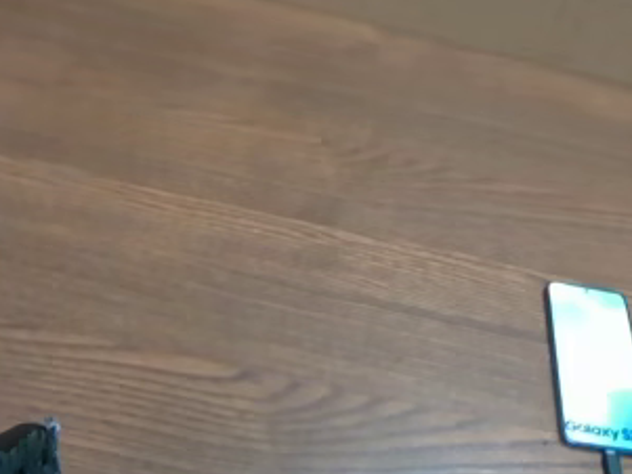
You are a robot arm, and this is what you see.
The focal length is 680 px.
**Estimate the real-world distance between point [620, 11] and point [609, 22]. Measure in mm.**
17 mm

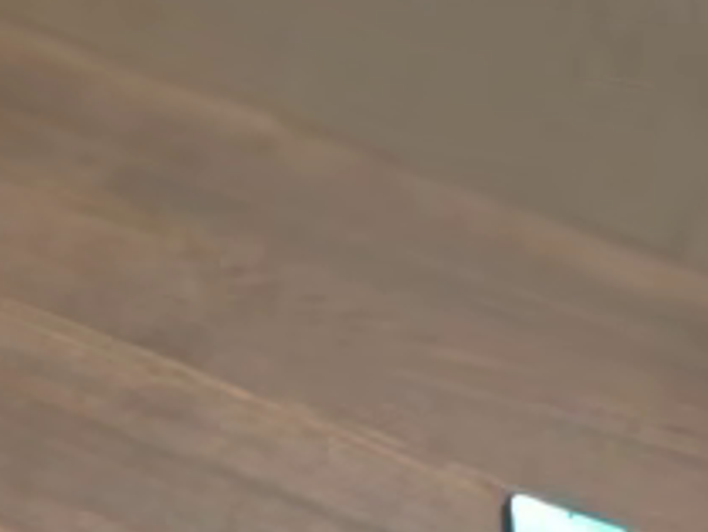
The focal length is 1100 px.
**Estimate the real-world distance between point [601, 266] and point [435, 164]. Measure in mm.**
166 mm

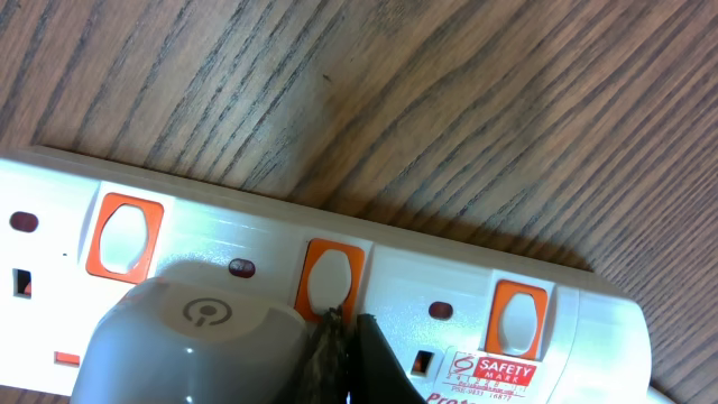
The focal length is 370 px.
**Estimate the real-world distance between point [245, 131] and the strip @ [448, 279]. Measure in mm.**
73 mm

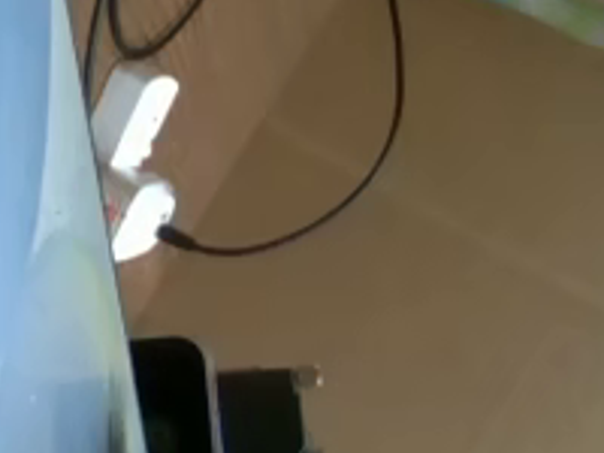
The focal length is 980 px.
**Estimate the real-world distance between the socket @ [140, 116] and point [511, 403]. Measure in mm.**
511 mm

